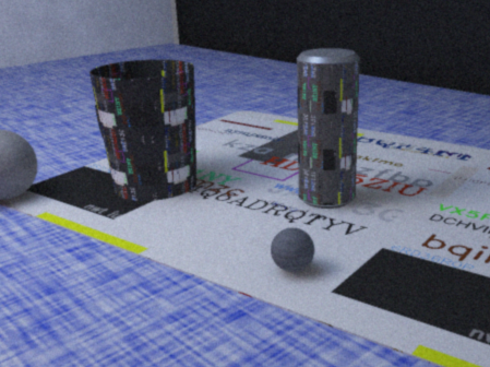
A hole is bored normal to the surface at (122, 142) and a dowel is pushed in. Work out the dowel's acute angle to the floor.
4 degrees
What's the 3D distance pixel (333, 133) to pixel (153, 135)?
6.4 inches
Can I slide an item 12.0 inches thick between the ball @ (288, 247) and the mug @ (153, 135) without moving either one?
nope
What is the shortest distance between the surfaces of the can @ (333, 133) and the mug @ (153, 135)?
4.0 inches
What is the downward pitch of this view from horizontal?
21 degrees
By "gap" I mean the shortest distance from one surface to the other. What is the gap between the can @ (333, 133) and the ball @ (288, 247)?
3.7 inches
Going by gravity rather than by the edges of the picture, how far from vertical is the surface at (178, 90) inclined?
3 degrees
